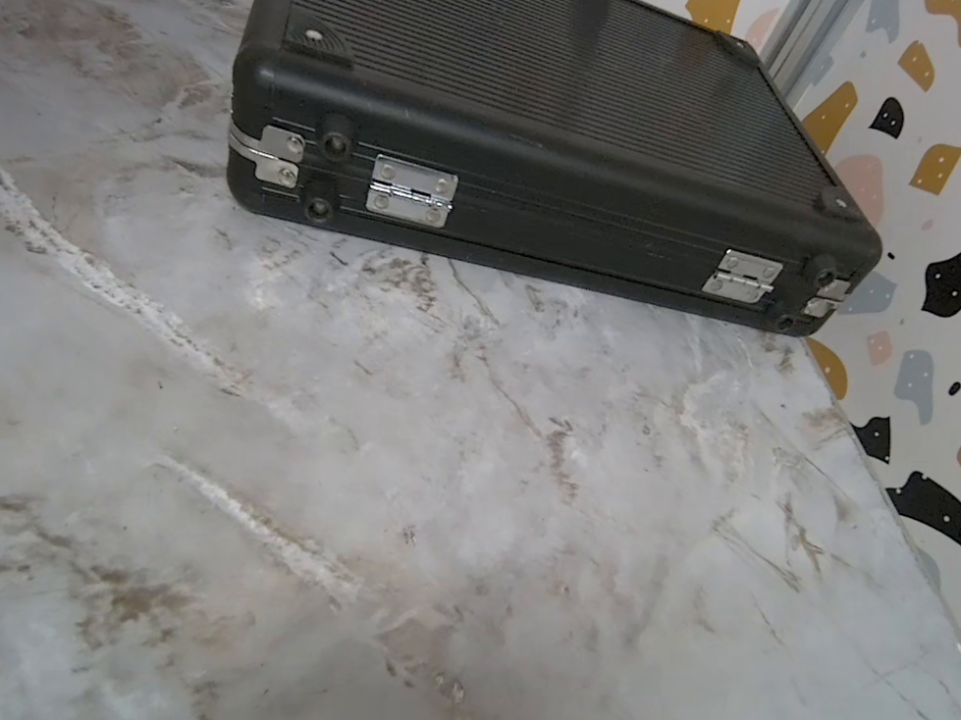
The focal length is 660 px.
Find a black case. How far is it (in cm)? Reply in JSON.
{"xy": [479, 109], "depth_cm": 25.8}
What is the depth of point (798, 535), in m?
0.267
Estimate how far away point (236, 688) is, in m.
0.164
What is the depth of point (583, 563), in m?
0.223
